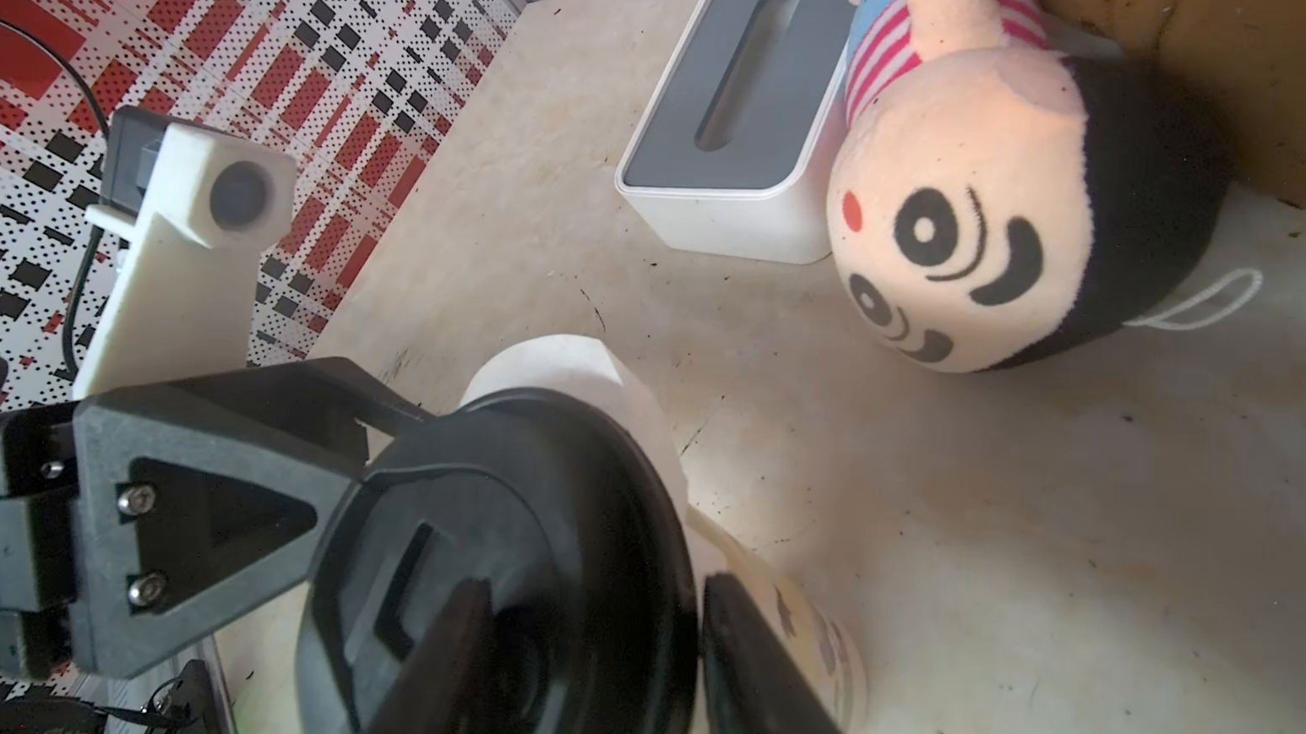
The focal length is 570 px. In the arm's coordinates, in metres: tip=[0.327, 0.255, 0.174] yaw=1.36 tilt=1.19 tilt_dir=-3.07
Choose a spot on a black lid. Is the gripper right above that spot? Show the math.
Black lid: pixel (515, 493)
Going straight down, the gripper lands at: (595, 628)
Gap right in the image ~ -0.007 m
Gap up in the image ~ 0.018 m
Image right, in the arm's axes = (cos(yaw), sin(yaw)) = (cos(1.36), sin(1.36)) = (0.209, 0.978)
Image up, in the arm's axes = (-sin(yaw), cos(yaw)) = (-0.978, 0.209)
Move = gap right * image right + gap up * image up = -0.007 * (0.209, 0.978) + 0.018 * (-0.978, 0.209) = (-0.019, -0.003) m
New position = tip + move = (0.327, 0.255) + (-0.019, -0.003) = (0.308, 0.252) m
Distance to move = sqrt((-0.019)**2 + (-0.003)**2) = 0.019 m
Lined up (within 0.02 m)? 0.019 < 0.02, so yes
